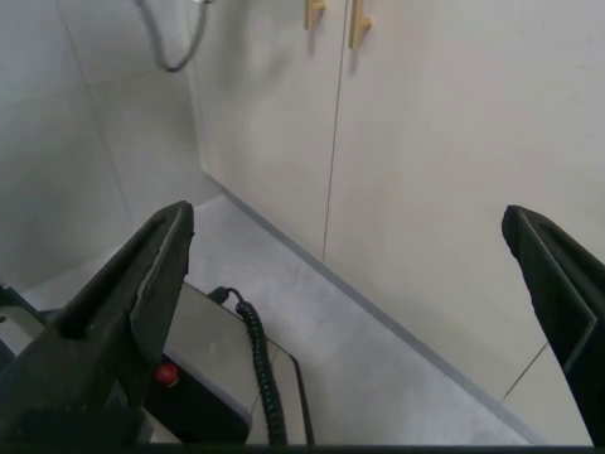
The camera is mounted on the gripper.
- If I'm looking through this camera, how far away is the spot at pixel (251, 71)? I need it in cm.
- Approx. 72.9 centimeters
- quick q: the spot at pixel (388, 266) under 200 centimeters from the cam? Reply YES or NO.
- YES
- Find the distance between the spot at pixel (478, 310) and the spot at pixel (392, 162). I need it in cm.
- Approx. 24.8 centimeters
